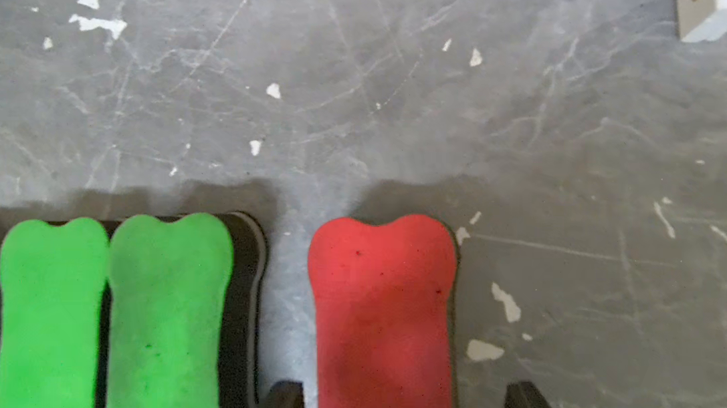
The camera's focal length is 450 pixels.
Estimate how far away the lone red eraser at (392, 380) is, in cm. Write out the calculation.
True span ≈ 3.3 cm
Edge pixels: (317, 380), (453, 380)
Apparent span = 453 − 317 = 136 px
Depth = focal length × true span / apparent span = 450 × 3.3 / 136 = 10.9 cm
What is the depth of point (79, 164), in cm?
15.6
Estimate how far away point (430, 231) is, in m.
0.114
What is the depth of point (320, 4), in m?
0.147
